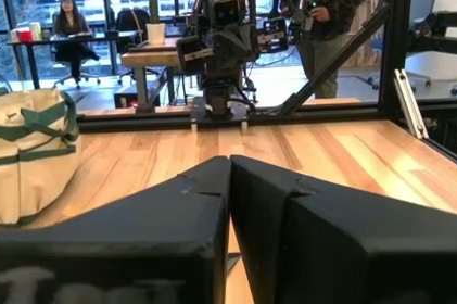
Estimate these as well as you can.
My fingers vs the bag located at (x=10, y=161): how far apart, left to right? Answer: Taken left-right from the claw, the bag located at (x=10, y=161) is located 231 mm to the left.
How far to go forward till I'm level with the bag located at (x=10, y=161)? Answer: In the pointing direction, the distance still to close between the jaws and the bag located at (x=10, y=161) is 271 mm.
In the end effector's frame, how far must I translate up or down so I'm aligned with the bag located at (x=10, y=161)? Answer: The up/down offset of the bag located at (x=10, y=161) from the tool axis, in the gripper's frame, is 140 mm down.
